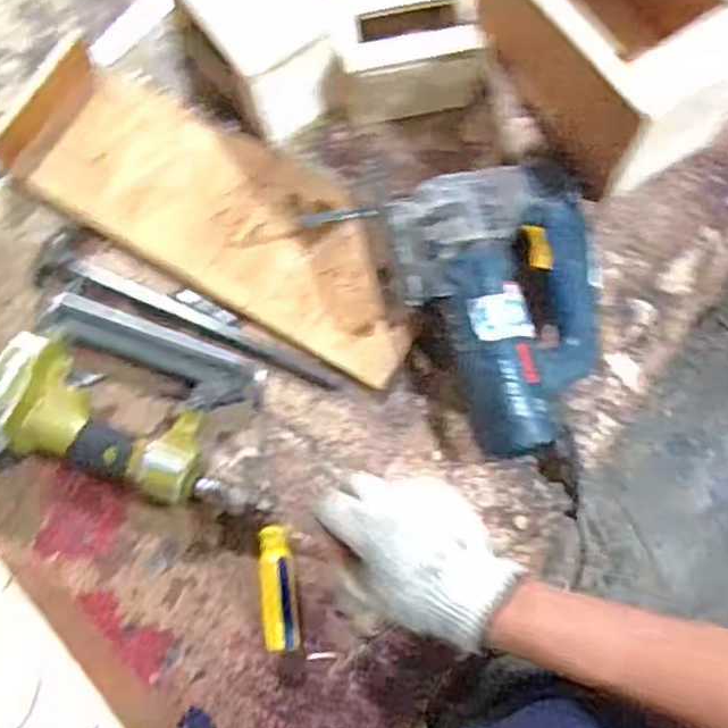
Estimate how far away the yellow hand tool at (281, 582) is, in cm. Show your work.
Edges: (271, 524), (283, 656)
Physical span parallel to the image plane ≈ 10.7 cm
Span in the image = sqrt((283 - 271)^2 + (656 - 524)^2) = 133 px
Focal length ≈ 770 px
Depth = focal length * physical span / span in the image = 770 * 10.7 / 133 = 61.9 cm
